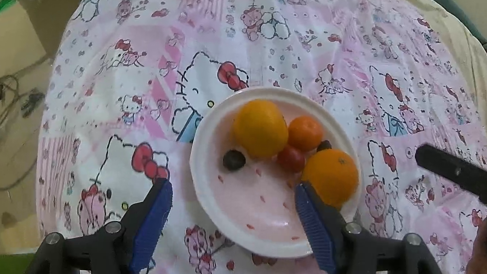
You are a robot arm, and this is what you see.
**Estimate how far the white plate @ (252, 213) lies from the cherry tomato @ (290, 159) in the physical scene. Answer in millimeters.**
70

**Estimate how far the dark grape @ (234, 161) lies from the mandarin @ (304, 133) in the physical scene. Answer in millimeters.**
86

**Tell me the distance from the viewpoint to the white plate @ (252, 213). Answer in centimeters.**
21.8

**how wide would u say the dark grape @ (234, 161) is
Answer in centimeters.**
2.3

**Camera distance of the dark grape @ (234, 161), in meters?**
0.229

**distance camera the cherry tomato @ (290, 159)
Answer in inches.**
9.2

